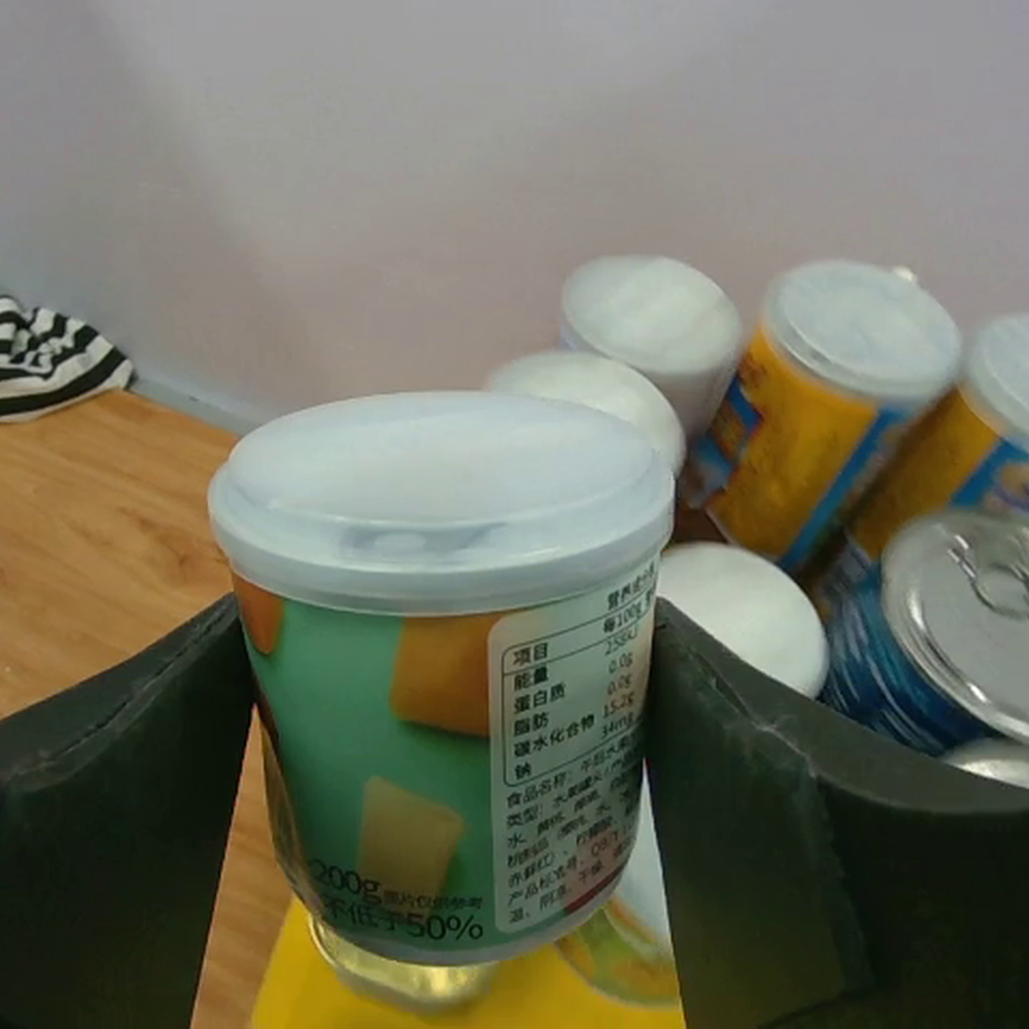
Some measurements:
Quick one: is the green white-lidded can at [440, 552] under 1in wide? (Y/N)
N
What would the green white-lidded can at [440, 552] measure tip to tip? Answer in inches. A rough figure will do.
3
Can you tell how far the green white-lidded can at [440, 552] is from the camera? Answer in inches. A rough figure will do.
4
